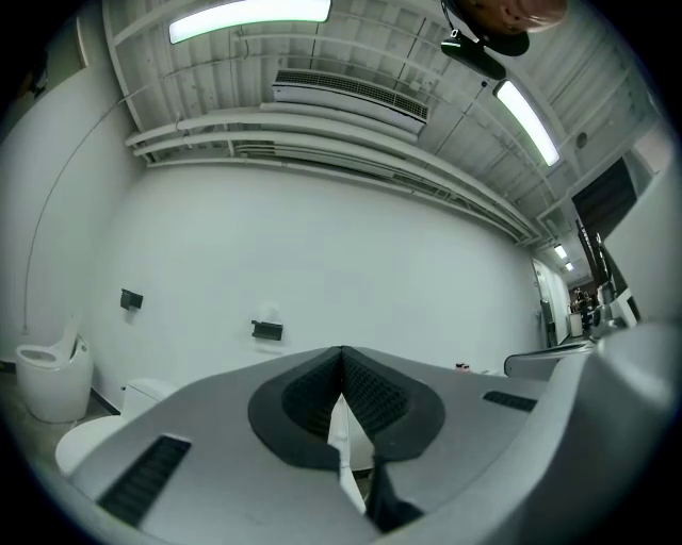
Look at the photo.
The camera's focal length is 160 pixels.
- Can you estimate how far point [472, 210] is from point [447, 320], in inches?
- The distance is about 62.6 in.
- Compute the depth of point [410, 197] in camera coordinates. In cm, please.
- It's roughly 167.0 cm from the lens.
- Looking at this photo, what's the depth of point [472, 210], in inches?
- Roughly 66.9 in.
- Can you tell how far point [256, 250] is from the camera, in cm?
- About 104.8 cm from the camera.
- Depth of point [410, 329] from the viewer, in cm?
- Point [410, 329] sits about 108.3 cm away.
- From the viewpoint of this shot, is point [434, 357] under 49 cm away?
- no
